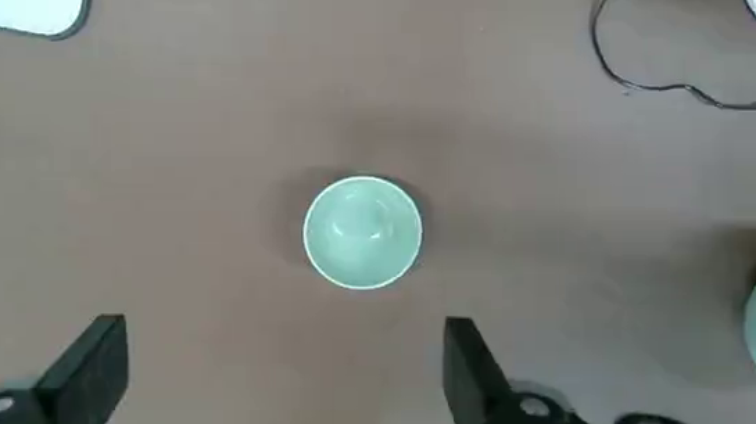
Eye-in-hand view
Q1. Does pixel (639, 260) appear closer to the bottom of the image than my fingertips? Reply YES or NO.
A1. NO.

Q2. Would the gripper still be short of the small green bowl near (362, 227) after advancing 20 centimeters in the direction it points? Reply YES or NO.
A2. YES.

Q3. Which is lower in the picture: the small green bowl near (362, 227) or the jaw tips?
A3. The jaw tips.

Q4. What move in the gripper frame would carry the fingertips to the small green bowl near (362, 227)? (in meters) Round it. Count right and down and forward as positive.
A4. (0.05, 0.09, 0.42)

